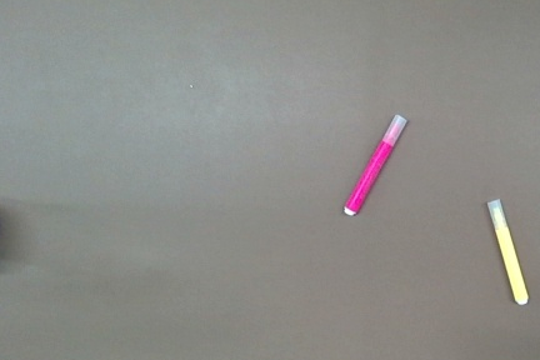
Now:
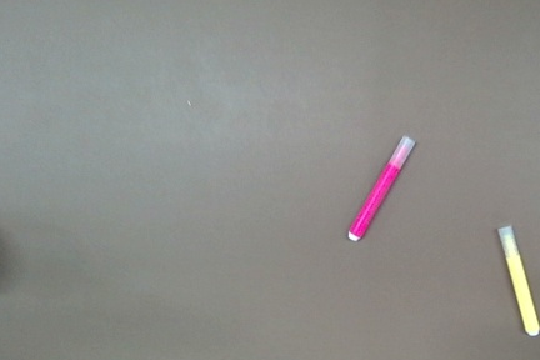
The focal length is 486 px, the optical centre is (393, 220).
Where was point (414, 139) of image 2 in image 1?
[406, 117]
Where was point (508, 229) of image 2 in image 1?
[496, 202]
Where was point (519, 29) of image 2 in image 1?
[505, 11]
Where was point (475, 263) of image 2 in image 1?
[466, 235]
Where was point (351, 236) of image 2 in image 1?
[347, 211]
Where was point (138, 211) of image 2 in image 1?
[143, 191]
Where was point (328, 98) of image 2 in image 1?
[323, 79]
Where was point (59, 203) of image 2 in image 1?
[68, 183]
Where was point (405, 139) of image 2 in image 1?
[397, 117]
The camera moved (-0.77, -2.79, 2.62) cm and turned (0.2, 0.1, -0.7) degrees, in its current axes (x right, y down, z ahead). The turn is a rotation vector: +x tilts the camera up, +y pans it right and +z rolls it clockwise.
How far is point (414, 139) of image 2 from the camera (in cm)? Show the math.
In image 1: (406, 117)
Lens distortion: small
With the camera's turn undone = (406, 117) rotated by (-0.2, -0.1, 0.7) degrees = (406, 119)
Disparity in y = 119 − 139 = -20 px
Pixels from centre = 119 − 220 = -101 px
Depth = (focal length × move down − pixels from centre × move ahead) ÷ disparity = (486 × (-2.79) − (-101) × 2.62) ÷ (-20) = (-1355.94 − (-264.62)) ÷ (-20) = -1091.32 ÷ (-20) = 54.6 cm
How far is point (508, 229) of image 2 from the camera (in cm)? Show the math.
In image 1: (496, 202)
Lens distortion: small
With the camera's turn undone = (496, 202) rotated by (-0.2, -0.1, 0.7) degrees = (495, 205)
Disparity in y = 205 − 229 = -24 px
Pixels from centre = 205 − 220 = -15 px
Depth = (focal length × move down − pixels from centre × move ahead) ÷ disparity = (486 × (-2.79) − (-15) × 2.62) ÷ (-24) = (-1355.94 − (-39.3)) ÷ (-24) = -1316.64 ÷ (-24) = 54.9 cm
